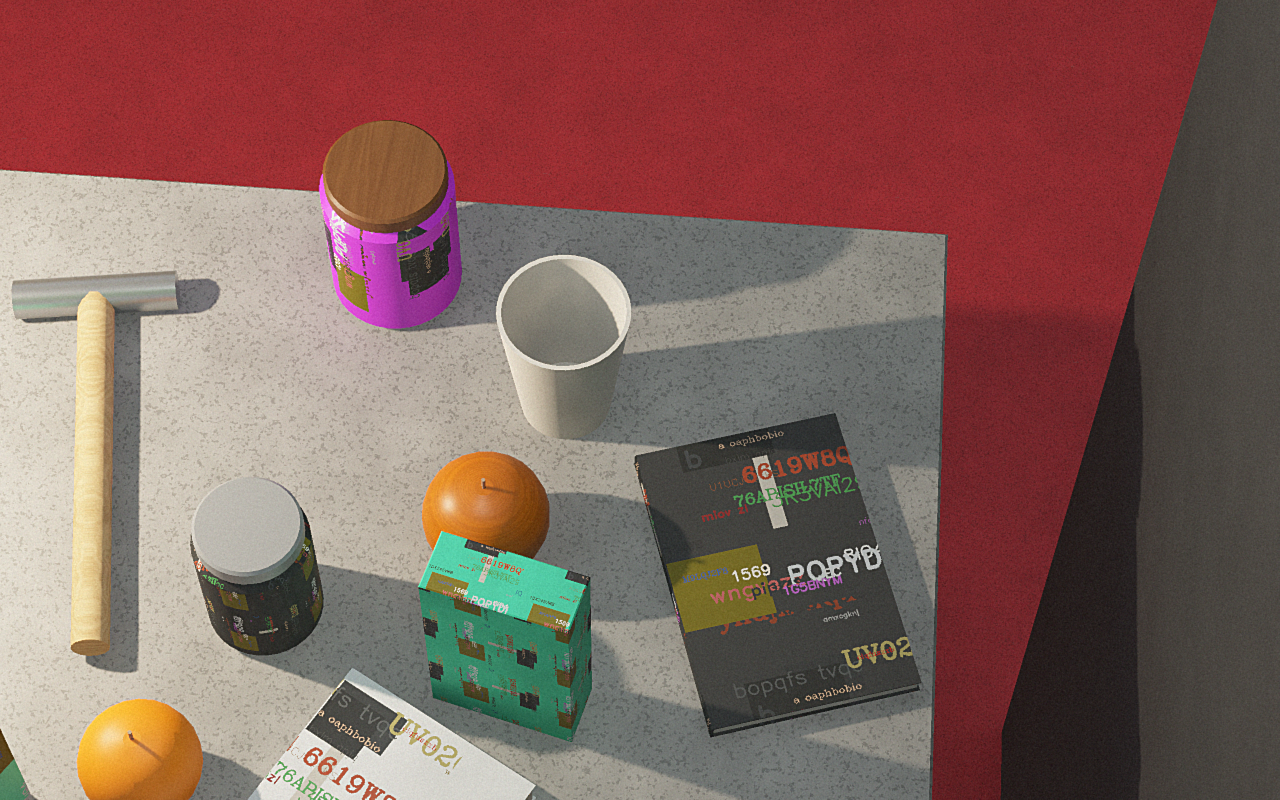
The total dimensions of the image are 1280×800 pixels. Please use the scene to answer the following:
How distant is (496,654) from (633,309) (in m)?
0.332

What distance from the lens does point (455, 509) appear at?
6.011 ft

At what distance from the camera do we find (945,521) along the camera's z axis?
2896 millimetres

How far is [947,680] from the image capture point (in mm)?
2810

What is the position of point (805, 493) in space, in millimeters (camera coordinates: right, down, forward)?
(109, 61, 1906)

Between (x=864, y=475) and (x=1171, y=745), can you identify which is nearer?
(x=1171, y=745)

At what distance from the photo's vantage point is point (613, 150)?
3.114m

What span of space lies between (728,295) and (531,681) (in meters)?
0.356

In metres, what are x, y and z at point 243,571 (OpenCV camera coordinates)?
(-0.240, 0.104, 1.759)

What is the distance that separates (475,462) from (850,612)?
259 millimetres

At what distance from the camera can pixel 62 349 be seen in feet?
6.464

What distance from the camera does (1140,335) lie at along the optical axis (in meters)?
2.027

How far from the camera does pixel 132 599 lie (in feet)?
6.161

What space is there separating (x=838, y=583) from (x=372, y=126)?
42.6 centimetres

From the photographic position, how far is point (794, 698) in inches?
72.20

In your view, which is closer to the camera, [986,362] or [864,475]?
[864,475]

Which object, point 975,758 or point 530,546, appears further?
point 975,758
